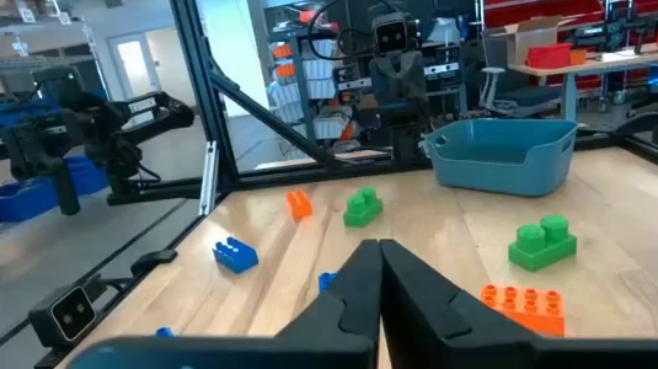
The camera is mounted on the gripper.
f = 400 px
If a scanner read this picture from top to bottom, which of the green block at (x=546, y=244) or the orange block at (x=531, y=306) would get scanned first?
1. the orange block 2. the green block
2.
Sweeping a ruler's edge top-to-bottom across the picture, which object does it meet first, the orange block at (x=531, y=306) or the green block at (x=546, y=244)?
1. the green block 2. the orange block
1.
